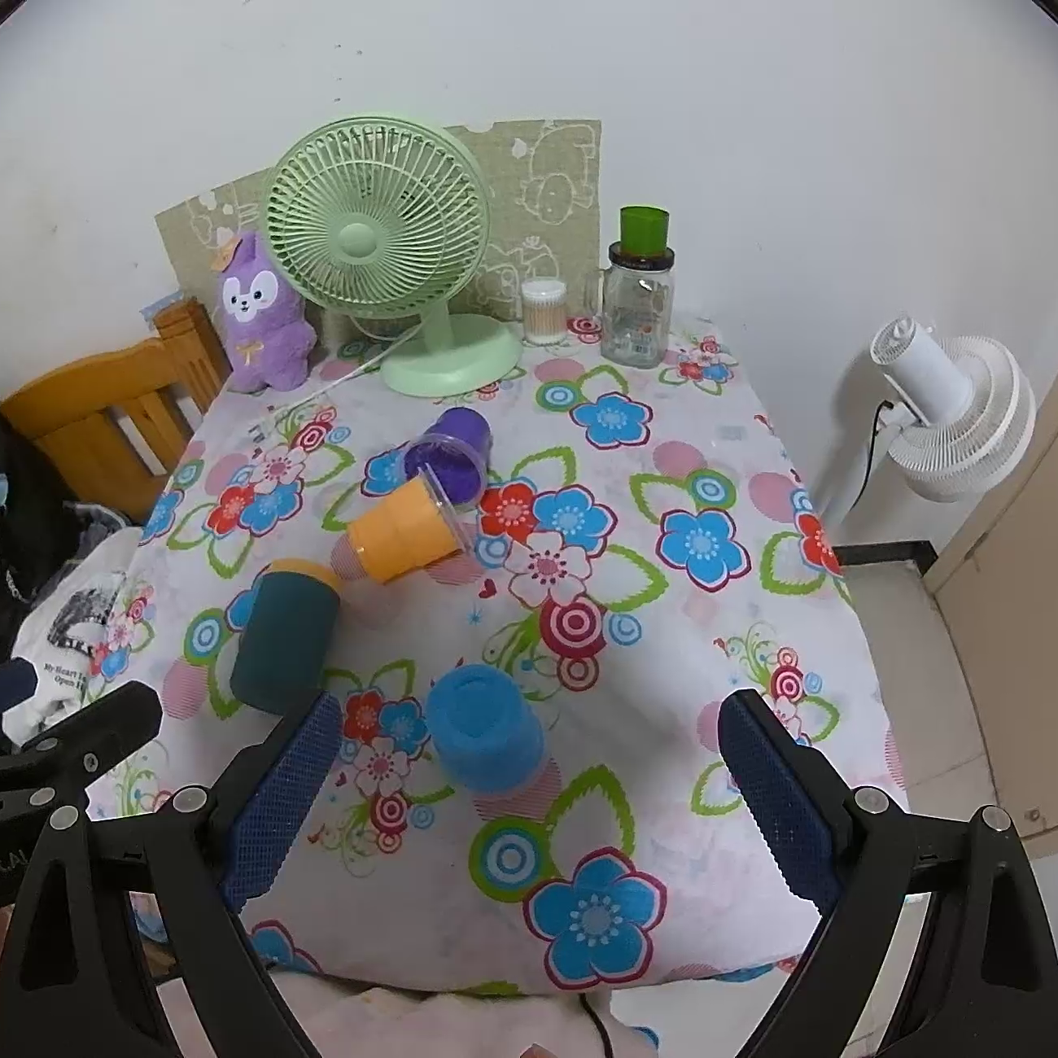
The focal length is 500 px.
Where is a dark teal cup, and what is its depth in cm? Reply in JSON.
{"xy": [286, 640], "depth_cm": 32.3}
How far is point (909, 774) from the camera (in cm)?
90.5
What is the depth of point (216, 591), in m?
0.412
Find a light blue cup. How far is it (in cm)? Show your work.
Location: (485, 729)
Edges: (433, 747), (534, 712)
Apparent span = sqrt((534 - 433)^2 + (747 - 712)^2) = 107 px
True span: about 5.8 cm
Distance from the camera = focal length * true span / apparent span = 500 * 5.8 / 107 = 27.1 cm
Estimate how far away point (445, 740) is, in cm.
25.2
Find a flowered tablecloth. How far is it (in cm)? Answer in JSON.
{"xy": [656, 733], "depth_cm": 32.1}
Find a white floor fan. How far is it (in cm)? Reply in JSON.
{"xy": [949, 408], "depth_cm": 52.0}
